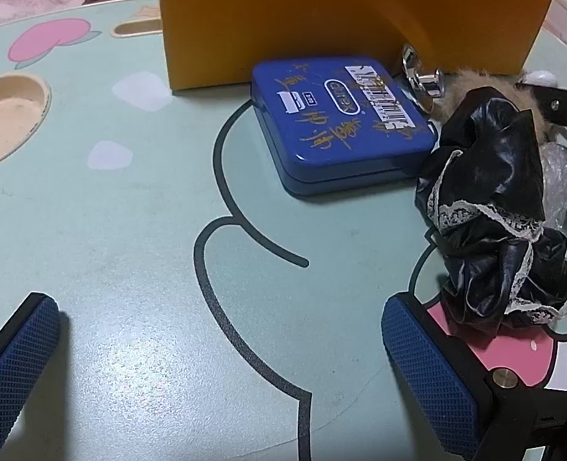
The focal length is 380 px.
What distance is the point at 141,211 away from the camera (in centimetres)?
13.3

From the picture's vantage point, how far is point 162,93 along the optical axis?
0.167m

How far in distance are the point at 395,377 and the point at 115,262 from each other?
0.102 metres

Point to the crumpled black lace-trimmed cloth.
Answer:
[495,211]

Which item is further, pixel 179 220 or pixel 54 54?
pixel 54 54

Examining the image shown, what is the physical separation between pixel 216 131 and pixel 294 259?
0.067 m

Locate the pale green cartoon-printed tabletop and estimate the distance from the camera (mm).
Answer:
[129,273], 121 mm

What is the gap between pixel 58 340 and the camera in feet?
0.343

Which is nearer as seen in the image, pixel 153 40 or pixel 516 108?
pixel 516 108

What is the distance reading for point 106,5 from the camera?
0.210 metres

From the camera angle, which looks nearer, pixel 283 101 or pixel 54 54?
pixel 283 101

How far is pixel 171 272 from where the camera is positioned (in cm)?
12.4

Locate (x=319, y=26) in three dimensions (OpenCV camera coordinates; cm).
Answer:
(1.9, -9.0, 15.3)

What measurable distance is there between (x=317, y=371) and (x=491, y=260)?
0.213 feet

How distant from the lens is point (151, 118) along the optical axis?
15.8cm

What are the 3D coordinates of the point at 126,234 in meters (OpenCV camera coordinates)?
(-0.056, 0.002, 0.128)

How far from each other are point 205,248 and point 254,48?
0.305ft

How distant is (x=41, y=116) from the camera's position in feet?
0.496

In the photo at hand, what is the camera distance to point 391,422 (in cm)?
10.8
